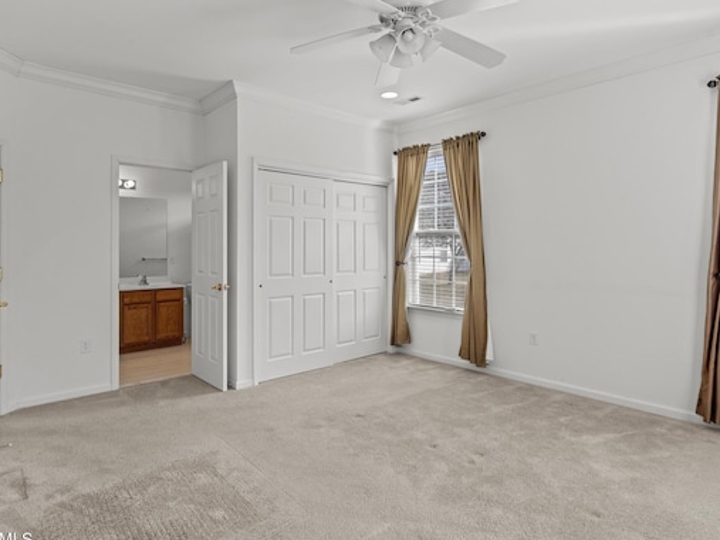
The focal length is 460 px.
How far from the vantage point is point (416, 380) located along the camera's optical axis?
4.48m

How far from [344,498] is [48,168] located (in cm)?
341

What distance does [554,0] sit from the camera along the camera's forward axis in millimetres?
2781

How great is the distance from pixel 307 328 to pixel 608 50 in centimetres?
351

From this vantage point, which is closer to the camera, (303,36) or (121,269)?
(303,36)

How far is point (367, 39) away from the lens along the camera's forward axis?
10.6 feet

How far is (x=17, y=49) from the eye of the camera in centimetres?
326

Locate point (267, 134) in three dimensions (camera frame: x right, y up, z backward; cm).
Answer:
(-88, 128, -433)

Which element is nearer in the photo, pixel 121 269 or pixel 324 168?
pixel 324 168

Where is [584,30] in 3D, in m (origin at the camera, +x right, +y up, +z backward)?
(1.52, 1.63, -3.18)

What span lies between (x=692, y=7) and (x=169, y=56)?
3.52 m

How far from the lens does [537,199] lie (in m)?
4.29

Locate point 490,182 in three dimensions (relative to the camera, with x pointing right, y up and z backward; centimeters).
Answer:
(129, 86, -461)

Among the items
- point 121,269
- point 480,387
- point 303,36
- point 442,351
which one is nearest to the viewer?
point 303,36

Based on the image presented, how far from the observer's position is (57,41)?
3.17 metres

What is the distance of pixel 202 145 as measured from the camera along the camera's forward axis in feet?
15.0

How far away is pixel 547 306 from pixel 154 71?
3.94 m

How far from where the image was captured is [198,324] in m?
4.54

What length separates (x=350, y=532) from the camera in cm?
210

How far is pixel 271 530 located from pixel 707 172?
3.63 metres

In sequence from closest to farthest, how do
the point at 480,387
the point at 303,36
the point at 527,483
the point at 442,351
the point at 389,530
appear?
the point at 389,530 → the point at 527,483 → the point at 303,36 → the point at 480,387 → the point at 442,351

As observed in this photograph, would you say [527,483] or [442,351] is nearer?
[527,483]

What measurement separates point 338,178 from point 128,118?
2.08 metres
